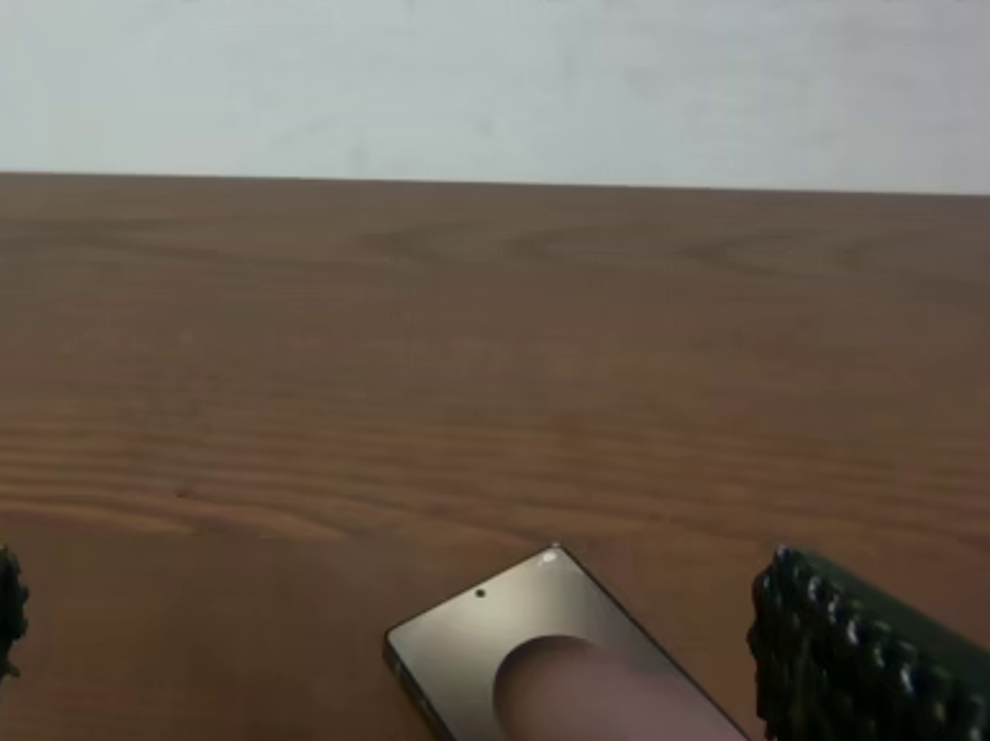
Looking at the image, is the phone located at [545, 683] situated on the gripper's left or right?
right
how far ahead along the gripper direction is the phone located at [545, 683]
10.9 centimeters
